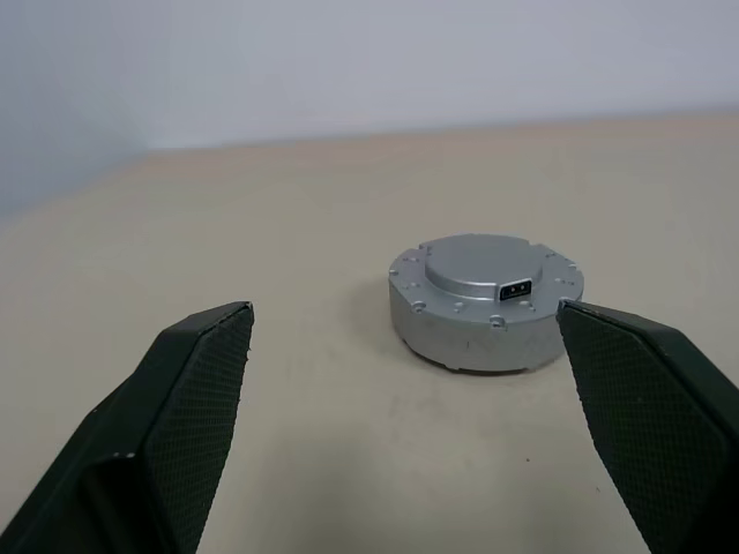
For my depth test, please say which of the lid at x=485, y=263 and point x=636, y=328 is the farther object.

The lid at x=485, y=263 lies farther out.

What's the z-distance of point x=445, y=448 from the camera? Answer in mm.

Maybe 166 mm.

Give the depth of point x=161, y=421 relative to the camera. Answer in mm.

Estimated at 59 mm.

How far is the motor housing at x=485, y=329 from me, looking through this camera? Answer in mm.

Roughly 187 mm.

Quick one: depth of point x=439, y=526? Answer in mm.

Maybe 137 mm.

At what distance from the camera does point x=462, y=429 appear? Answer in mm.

Estimated at 174 mm.

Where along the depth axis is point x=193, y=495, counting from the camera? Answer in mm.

Maybe 69 mm.

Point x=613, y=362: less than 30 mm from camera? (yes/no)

no

